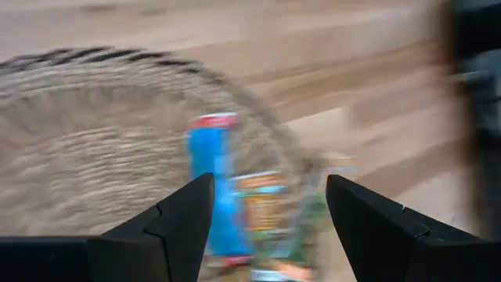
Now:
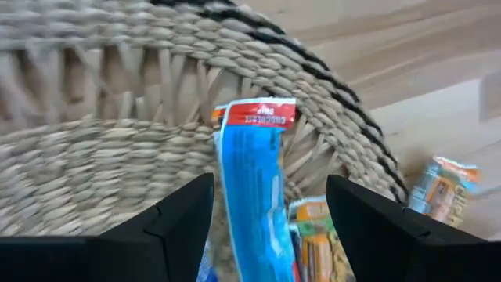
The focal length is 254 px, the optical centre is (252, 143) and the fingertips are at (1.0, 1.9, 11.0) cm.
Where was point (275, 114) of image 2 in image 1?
[223, 122]
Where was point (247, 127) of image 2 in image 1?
[211, 130]
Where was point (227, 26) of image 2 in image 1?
[195, 76]
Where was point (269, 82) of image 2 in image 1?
[220, 106]
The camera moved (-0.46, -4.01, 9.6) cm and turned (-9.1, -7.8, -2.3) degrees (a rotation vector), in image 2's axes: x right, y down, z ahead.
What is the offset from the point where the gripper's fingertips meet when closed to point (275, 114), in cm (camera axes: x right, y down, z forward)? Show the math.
Match in image 1: (223, 122)
Lens distortion: small
Without the rotation = (223, 122) rotated by (9.1, 7.8, 2.3) degrees = (259, 80)
Disparity in y = 80 - 114 = -34 px
Pixels from centre = 80 - 143 = -63 px
Depth = (focal length * move down - pixels from centre * move ahead) / disparity = (254 * (-4.01) - (-63) * 9.6) / (-34) = (-1018.54 - (-604.8)) / (-34) = -413.74 / (-34) = 12.2 cm
Right of the camera = (x - centre x) * depth / focal length = (275 - 252) * 12.2 / 254 = 1.1 cm
Down from the camera = (y - centre y) * depth / focal length = (114 - 143) * 12.2 / 254 = -1.4 cm
Offset = (right, down, depth) - fingertips = (1.1, -1.4, 12.2) - (1.0, 1.9, 11.0) = (0.1, -3.3, 1.2) cm
Between the fingers? no
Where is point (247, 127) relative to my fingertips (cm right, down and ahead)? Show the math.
Match in image 1: (211, 130)
Lens distortion: small
Without the rotation = (211, 130) rotated by (9.1, 7.8, 2.3) degrees = (247, 88)
Disparity in y = 88 - 127 = -39 px
Pixels from centre = 88 - 143 = -55 px
Depth = (focal length * move down - pixels from centre * move ahead) / disparity = (254 * (-4.01) - (-55) * 9.6) / (-39) = (-1018.54 - (-528)) / (-39) = -490.54 / (-39) = 12.6 cm
Right of the camera = (x - centre x) * depth / focal length = (247 - 252) * 12.6 / 254 = -0.2 cm
Down from the camera = (y - centre y) * depth / focal length = (127 - 143) * 12.6 / 254 = -0.8 cm
Offset = (right, down, depth) - fingertips = (-0.2, -0.8, 12.6) - (1.0, 1.9, 11.0) = (-1.2, -2.7, 1.6) cm
Between the fingers? no
